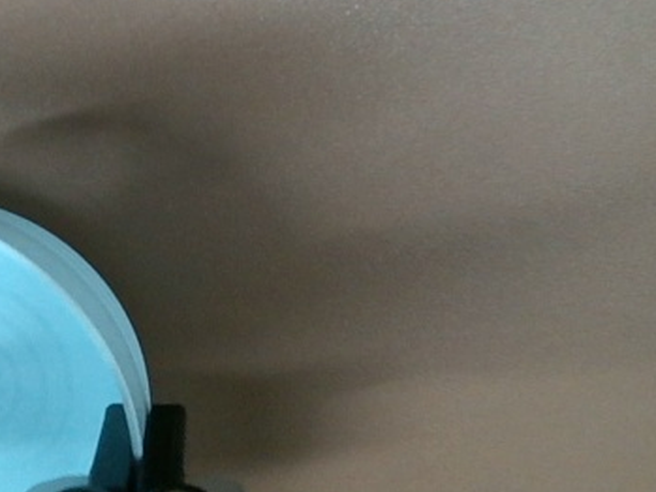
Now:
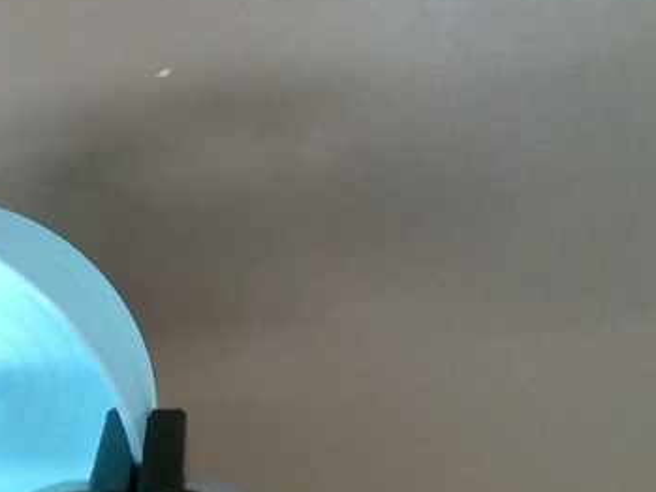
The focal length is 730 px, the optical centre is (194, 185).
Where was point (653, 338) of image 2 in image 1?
[440, 399]
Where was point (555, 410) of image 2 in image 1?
out of view
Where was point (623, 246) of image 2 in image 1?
[365, 240]
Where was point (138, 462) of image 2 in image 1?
on the gripper
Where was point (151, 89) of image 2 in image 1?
out of view
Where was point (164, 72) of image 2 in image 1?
out of view
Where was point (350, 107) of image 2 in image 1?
out of view
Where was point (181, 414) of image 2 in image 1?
on the gripper
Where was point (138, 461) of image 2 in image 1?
on the gripper
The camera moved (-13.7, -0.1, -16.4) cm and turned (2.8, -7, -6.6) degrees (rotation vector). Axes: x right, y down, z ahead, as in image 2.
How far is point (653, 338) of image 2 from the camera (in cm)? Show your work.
Match in image 1: (440, 399)
Lens distortion: small
Corrected for the turn = (440, 399) rotated by (-2.8, 7, 6.6) degrees = (518, 484)
Shift in y = 484 - 338 = 146 px
Pixels from centre = 484 - 185 = 299 px
Depth = (focal length * move down - pixels from centre * move ahead) / shift = (730 * (-0.1) - 299 * (-16.4)) / 146 = (-73 - (-4903.6)) / 146 = 4830.6 / 146 = 33.1 cm
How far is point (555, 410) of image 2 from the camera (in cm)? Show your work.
Match in image 1: out of view, so can't triangulate
Estimated depth ≈ 34.8 cm
